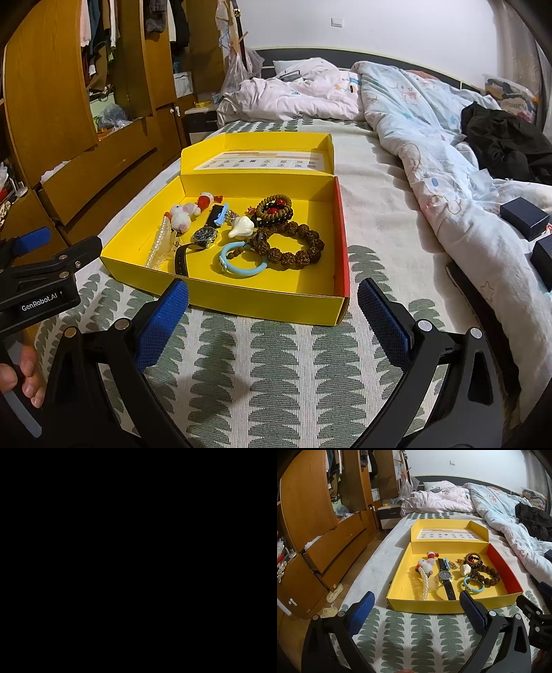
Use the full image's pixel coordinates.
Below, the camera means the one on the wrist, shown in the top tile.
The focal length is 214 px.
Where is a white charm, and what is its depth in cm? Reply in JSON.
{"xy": [241, 227], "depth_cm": 29.5}
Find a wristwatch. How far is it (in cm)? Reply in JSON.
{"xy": [205, 237], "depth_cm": 31.4}
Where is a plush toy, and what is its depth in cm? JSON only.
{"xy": [181, 214], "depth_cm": 33.2}
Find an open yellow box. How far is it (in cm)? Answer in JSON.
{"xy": [259, 303], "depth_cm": 19.3}
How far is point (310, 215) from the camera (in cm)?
35.6
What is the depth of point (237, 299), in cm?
19.6
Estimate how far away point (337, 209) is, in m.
0.29
